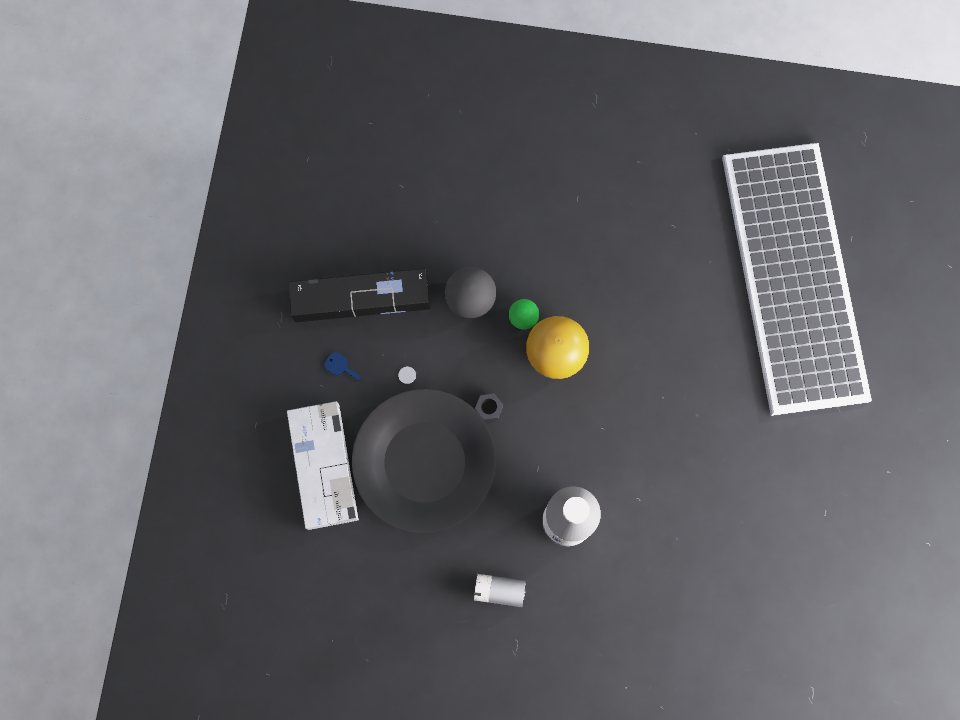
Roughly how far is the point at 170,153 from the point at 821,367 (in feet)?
4.392

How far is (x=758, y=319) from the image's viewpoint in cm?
159.8

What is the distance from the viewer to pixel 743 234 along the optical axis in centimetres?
162.2

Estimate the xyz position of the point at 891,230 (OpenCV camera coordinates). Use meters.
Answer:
(0.552, -0.174, 1.637)

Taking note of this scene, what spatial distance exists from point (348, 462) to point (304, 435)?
6.7 centimetres

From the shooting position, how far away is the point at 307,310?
5.179 feet

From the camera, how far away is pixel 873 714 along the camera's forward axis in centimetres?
150.6

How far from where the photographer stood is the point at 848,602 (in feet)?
5.035

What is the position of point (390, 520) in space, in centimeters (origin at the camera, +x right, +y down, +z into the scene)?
(-11.3, 20.2, 153.7)

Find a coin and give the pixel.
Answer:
(407, 375)

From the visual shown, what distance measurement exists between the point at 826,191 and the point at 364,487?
72.8 cm

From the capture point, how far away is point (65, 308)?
2.266 metres

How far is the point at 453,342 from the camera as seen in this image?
1608 mm

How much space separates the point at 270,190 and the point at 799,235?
2.334 feet

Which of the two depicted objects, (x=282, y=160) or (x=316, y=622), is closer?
(x=316, y=622)

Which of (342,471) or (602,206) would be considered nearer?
(342,471)

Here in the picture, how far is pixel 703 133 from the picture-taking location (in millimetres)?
1667
